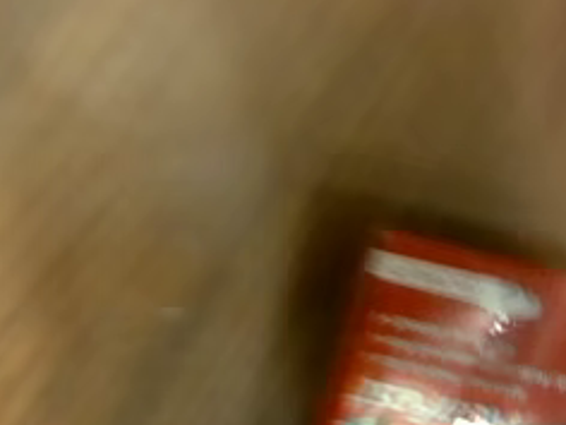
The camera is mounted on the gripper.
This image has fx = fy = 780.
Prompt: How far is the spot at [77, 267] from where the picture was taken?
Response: About 8.7 inches from the camera.

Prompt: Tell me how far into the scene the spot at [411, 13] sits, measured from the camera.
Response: I'd estimate 8.7 inches.

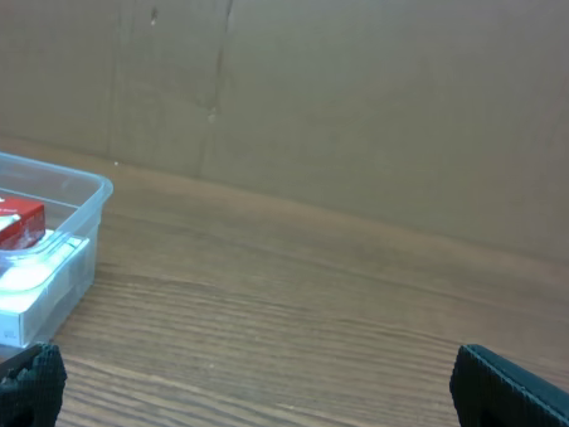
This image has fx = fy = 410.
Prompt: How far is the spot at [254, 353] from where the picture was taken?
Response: About 13.4 inches from the camera.

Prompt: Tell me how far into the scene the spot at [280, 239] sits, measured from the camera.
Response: I'd estimate 20.6 inches.

